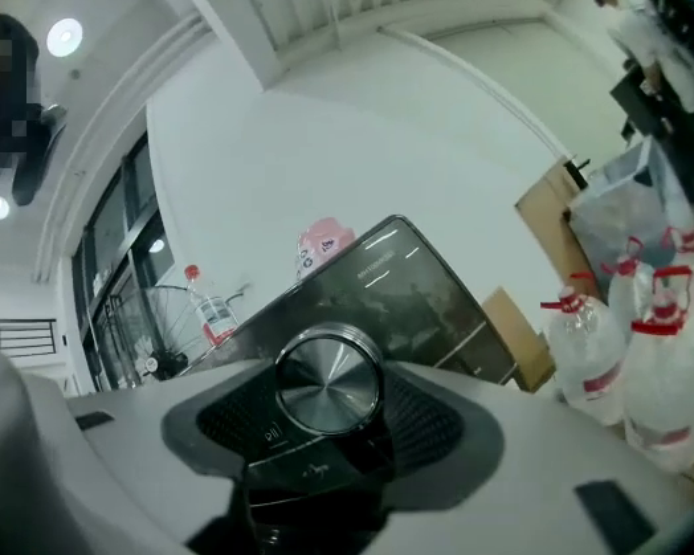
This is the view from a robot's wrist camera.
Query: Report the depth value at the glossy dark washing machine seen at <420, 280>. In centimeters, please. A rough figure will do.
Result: 12 cm
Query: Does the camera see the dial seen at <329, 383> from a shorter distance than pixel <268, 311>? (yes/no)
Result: Yes
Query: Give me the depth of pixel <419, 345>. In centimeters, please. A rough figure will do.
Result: 12 cm
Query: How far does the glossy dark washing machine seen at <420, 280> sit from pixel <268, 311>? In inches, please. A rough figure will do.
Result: 4 in
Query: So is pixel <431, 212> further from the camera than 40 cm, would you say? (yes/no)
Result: Yes
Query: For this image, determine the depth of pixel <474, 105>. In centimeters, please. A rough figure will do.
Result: 86 cm
